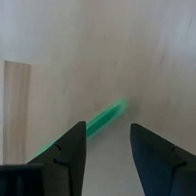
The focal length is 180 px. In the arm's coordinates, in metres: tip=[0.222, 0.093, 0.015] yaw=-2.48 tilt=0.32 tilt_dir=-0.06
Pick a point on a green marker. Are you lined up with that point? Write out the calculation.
Green marker: at (103, 117)
Where the gripper would land: (111, 128)
Offset right in the picture ~ -0.006 m
Offset up in the picture ~ 0.007 m
Picture right, in the arm's axes = (cos(yaw), sin(yaw)) = (cos(-2.48), sin(-2.48)) = (-0.789, -0.614)
Picture up, in the arm's axes = (-sin(yaw), cos(yaw)) = (0.614, -0.789)
Move = offset right * picture right + offset up * picture up = -0.006 * (-0.789, -0.614) + 0.007 * (0.614, -0.789) = (0.009, -0.002) m
New position = tip + move = (0.222, 0.093) + (0.009, -0.002) = (0.231, 0.091) m
Length of the move = sqrt(0.009**2 + (-0.002)**2) = 0.009 m
Lined up (within 0.02 m)? 0.009 < 0.02, so yes
